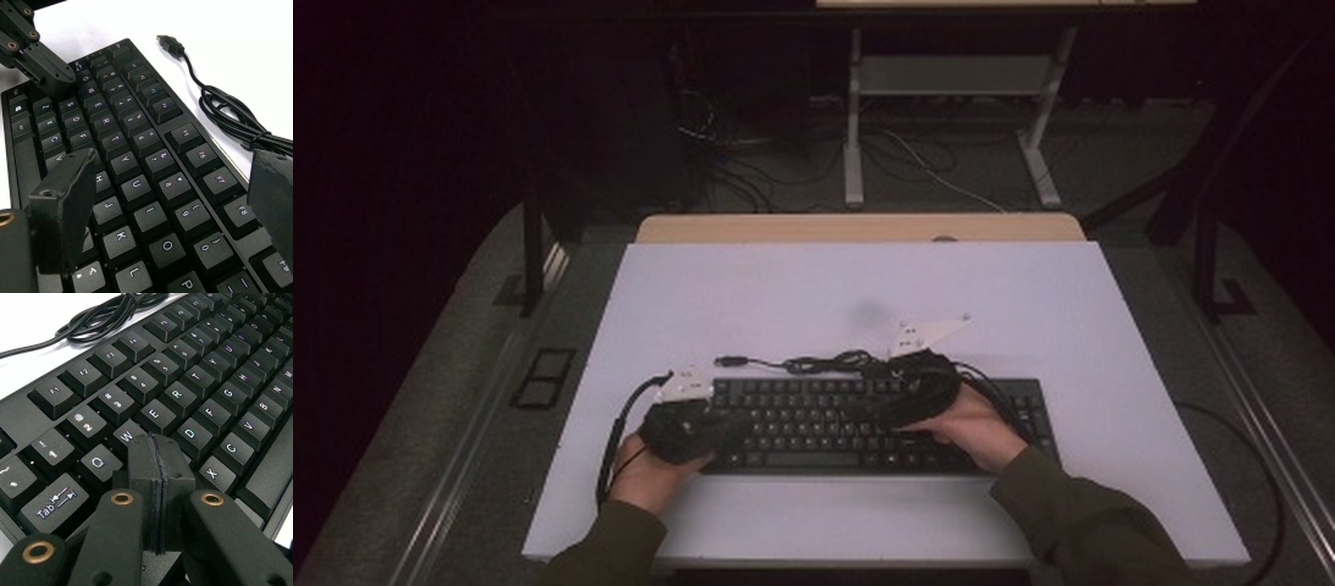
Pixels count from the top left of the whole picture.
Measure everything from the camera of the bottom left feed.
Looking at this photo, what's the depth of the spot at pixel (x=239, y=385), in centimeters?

15.4

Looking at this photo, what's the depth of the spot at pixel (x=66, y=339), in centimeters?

17.1

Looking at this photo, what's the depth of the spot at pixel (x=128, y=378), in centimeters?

13.4

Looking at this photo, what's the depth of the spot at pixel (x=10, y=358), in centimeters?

15.2

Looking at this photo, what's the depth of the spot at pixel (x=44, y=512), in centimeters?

9.3

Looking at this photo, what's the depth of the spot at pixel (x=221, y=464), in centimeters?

12.2

